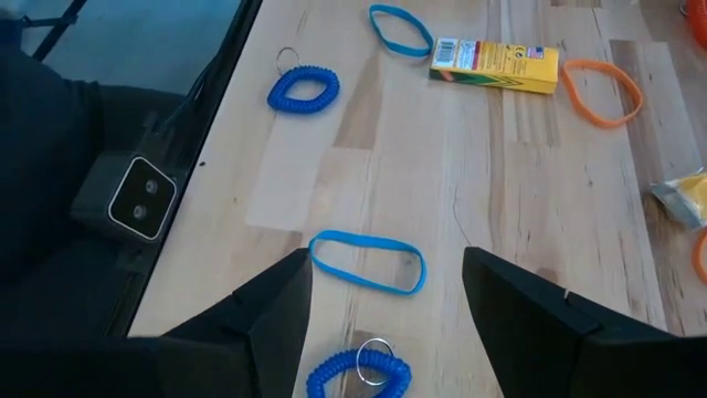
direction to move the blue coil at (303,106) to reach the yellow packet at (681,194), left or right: right
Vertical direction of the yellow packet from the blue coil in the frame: down
